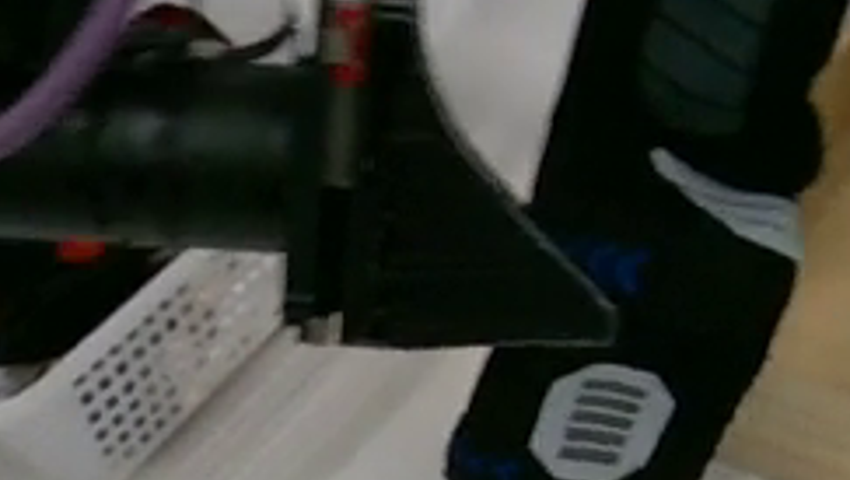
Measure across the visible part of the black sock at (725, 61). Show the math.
Physical size ≈ 6.8 cm
Endpoints: (581, 17), (808, 87)
Size in pixels = √((808 − 581)² + (87 − 17)²) = 238 px
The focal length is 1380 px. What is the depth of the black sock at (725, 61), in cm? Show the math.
Depth = focal length × physical size / size in pixels = 1380 × 6.8 / 238 = 39.4 cm
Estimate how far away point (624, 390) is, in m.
0.442
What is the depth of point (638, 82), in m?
0.393
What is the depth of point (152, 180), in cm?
38.5
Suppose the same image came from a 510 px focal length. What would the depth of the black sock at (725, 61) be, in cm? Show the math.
Depth = focal length × physical size / size in pixels = 510 × 6.8 / 238 = 14.6 cm
